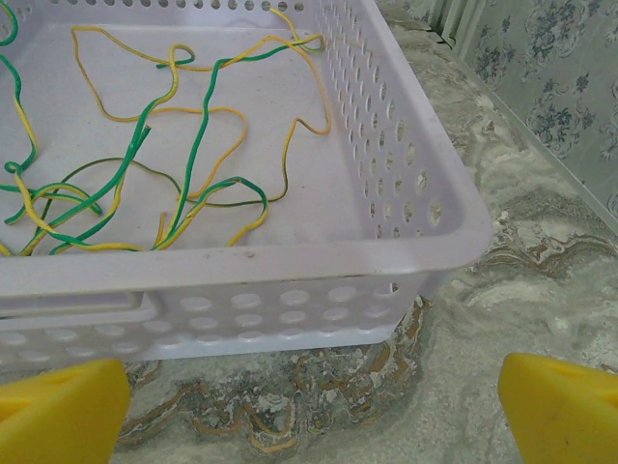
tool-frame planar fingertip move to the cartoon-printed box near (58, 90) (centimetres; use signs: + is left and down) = not visible
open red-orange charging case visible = 0
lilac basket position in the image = (290, 271)
